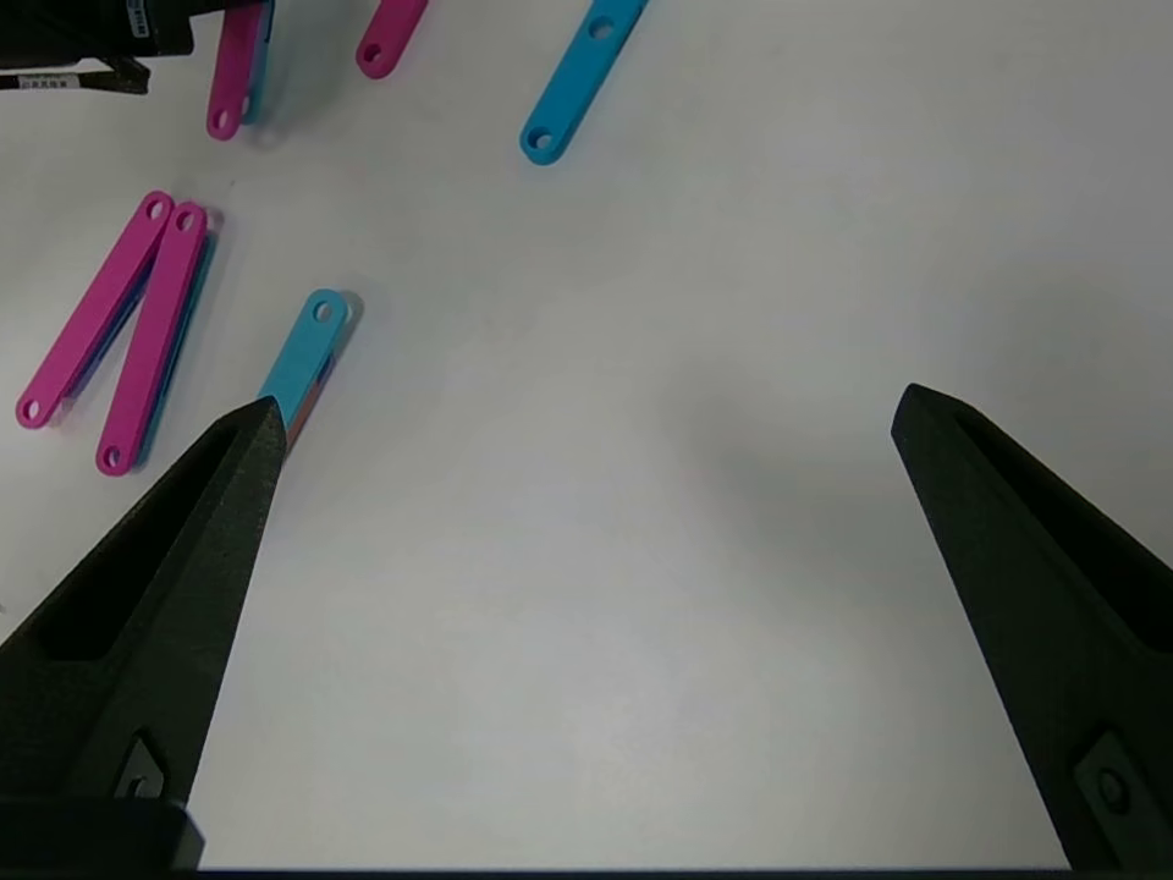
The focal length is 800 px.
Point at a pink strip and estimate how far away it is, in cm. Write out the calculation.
Pixel: (97, 313)
Opposite edges: (27, 427), (169, 196)
Size in the image = sqrt((169 - 27)**2 + (427 - 196)**2) = 271 px
True size ~ 13.0 cm
Distance from the camera = focal length * true size / size in the image = 800 * 13.0 / 271 = 38.4 cm
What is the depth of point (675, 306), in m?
0.299
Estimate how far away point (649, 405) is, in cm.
29.6
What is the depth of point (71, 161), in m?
0.407
